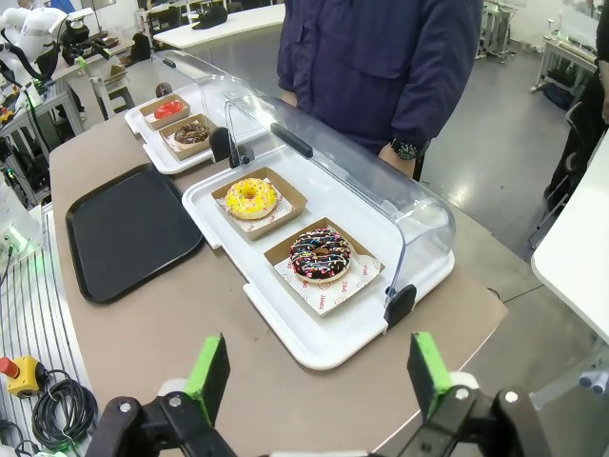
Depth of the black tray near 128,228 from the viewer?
Its depth is about 63.5 centimeters.
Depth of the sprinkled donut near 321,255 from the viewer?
Maybe 52.0 centimeters.
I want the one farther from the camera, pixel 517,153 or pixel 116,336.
Pixel 517,153 is deeper.
